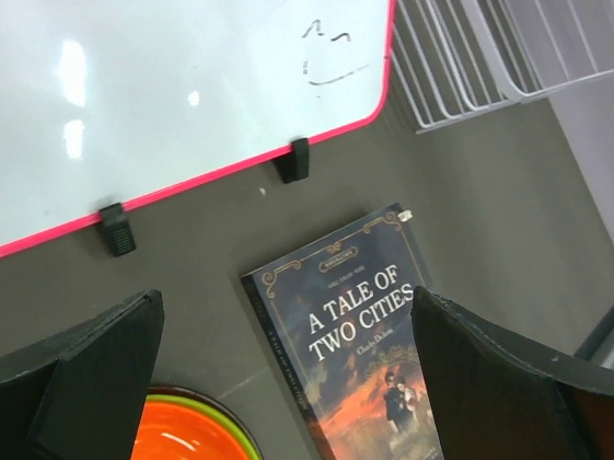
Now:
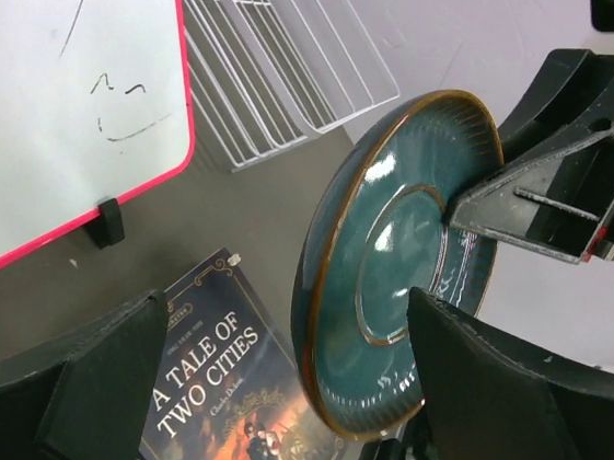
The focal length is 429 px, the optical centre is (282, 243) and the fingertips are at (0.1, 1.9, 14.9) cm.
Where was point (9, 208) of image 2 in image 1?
[222, 132]
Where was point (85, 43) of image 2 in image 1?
out of view
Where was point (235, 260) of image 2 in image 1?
[406, 216]
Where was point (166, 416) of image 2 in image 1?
[318, 341]
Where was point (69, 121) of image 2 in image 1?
[280, 61]
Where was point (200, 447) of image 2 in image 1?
[343, 378]
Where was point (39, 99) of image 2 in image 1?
[261, 39]
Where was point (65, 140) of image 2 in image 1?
[273, 78]
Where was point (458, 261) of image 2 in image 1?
out of view
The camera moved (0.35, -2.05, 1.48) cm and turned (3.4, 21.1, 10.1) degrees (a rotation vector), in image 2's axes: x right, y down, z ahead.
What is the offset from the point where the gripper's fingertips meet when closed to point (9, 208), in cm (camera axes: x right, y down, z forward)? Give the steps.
In image 1: (222, 132)
Lens distortion: small
Without the rotation = (222, 132) rotated by (-3.4, -21.1, -10.1) degrees = (27, 174)
Shift in y = 174 − 208 = -34 px
Pixels from centre = 174 − 243 = -69 px
Depth = (focal length × move down − pixels from centre × move ahead) ÷ shift = (429 × (-2.05) − (-69) × 1.48) ÷ (-34) = (-879.45 − (-102.12)) ÷ (-34) = -777.33 ÷ (-34) = 22.9 cm
Right of the camera ≈ -14.8 cm
Down from the camera ≈ -1.9 cm
Offset = (right, down, depth) − fingertips = (-14.8, -1.9, 22.9) − (0.1, 1.9, 14.9) = (-14.9, -3.8, 8.0) cm
Between the fingers? no
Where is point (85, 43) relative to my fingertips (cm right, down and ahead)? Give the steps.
In image 1: out of view, so can't triangulate
Depth by eye ≈ 24.5 cm
Right of the camera ≈ -11.4 cm
Down from the camera ≈ -11.6 cm
Offset = (right, down, depth) − fingertips = (-11.4, -11.6, 24.5) − (0.1, 1.9, 14.9) = (-11.5, -13.5, 9.6) cm
Between the fingers? no
